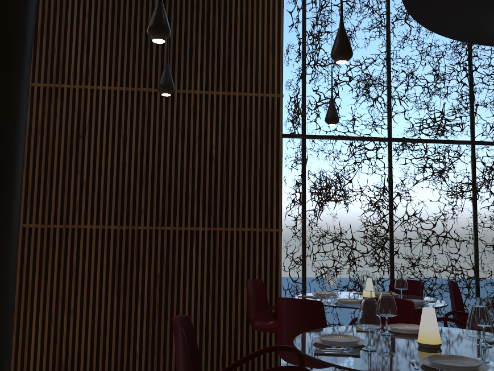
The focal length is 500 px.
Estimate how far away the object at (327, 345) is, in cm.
316.7
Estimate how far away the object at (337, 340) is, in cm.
316.8
